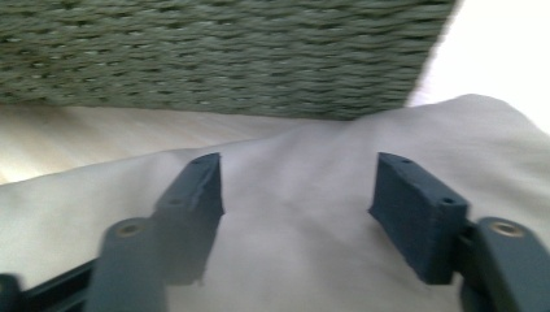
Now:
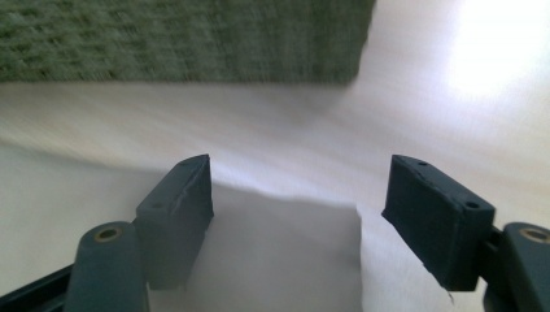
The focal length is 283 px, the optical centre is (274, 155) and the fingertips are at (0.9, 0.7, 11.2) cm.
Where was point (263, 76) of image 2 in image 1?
[299, 104]
